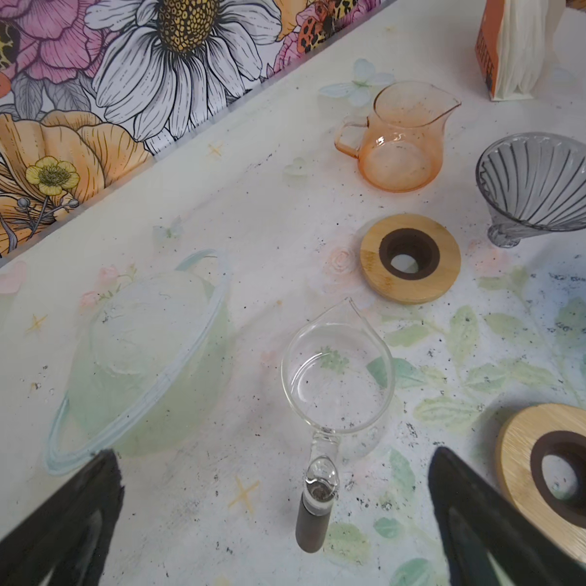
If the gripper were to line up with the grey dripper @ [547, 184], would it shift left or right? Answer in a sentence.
The grey dripper @ [547, 184] is positioned to the gripper's right.
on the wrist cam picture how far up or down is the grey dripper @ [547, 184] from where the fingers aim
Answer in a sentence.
The TCP, moving up or down in the tool frame to center on the grey dripper @ [547, 184], needs to go 2.1 cm up.
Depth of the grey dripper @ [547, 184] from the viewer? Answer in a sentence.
From where the picture was taken, the grey dripper @ [547, 184] is about 32.7 cm away.
